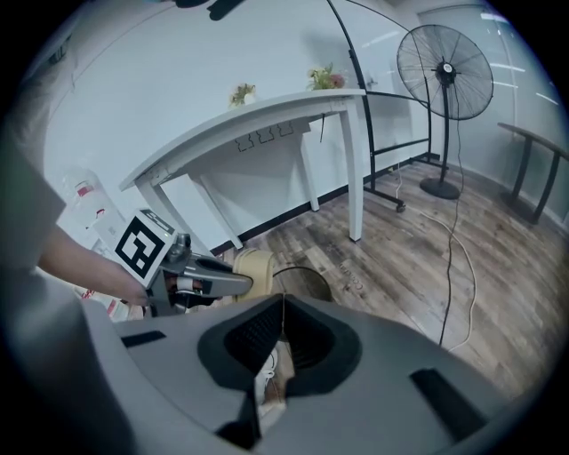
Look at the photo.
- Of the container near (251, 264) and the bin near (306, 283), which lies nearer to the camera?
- The container.
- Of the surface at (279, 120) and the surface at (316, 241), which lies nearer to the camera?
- The surface at (279, 120).
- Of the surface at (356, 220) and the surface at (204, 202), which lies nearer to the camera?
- The surface at (356, 220).
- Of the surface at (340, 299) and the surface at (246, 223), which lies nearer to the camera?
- The surface at (340, 299).
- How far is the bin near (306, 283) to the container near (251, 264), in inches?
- 17.3 in.
